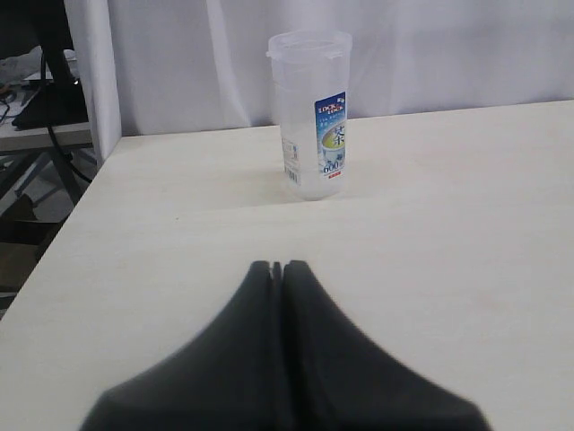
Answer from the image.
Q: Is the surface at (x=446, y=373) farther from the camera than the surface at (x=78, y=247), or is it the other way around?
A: The surface at (x=78, y=247)
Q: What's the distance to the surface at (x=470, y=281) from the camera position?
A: 37 cm
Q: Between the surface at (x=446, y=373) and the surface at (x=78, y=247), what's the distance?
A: 36 cm
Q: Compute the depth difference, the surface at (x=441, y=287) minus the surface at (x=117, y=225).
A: -12 cm
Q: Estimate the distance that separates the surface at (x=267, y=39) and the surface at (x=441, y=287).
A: 41 cm
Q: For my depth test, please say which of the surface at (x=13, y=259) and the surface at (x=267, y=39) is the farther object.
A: The surface at (x=13, y=259)
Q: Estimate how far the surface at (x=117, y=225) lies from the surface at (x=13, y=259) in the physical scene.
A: 95 cm
